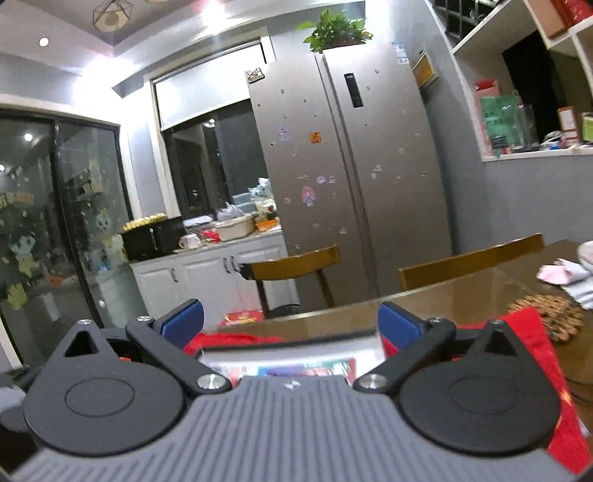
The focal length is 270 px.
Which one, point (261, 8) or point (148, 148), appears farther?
point (148, 148)

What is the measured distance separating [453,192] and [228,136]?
1829mm

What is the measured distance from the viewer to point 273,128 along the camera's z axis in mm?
1396

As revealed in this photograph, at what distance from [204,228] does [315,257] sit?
1.312m

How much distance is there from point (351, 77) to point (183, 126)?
1668mm

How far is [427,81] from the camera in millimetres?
1270

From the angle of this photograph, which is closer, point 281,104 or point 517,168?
point 517,168

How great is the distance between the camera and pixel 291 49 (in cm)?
198.4

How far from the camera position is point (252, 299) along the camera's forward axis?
6.485ft

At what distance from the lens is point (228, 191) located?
235.0 centimetres

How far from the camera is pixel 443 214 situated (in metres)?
1.390

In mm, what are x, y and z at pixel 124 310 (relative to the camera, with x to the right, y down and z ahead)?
(-1476, 650, 2034)

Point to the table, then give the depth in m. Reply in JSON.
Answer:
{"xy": [462, 296], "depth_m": 0.505}

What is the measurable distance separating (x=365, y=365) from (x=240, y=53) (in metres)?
2.562

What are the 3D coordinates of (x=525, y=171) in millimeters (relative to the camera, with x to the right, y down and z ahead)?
(858, -236, 733)

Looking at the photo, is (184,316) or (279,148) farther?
(279,148)

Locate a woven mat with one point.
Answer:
(547, 319)

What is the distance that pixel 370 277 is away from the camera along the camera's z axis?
148.8cm

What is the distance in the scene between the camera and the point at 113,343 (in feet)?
0.247
